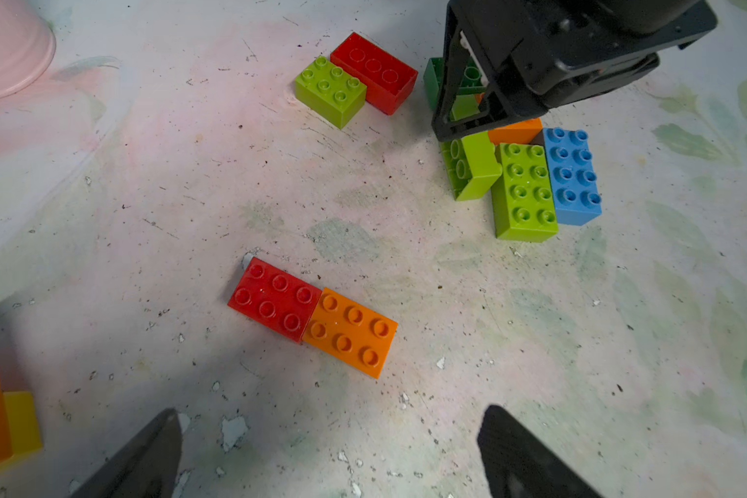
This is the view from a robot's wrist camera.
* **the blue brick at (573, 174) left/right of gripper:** Right.
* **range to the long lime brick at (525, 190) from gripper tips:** 19.0 centimeters.
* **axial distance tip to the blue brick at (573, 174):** 15.3 centimeters.
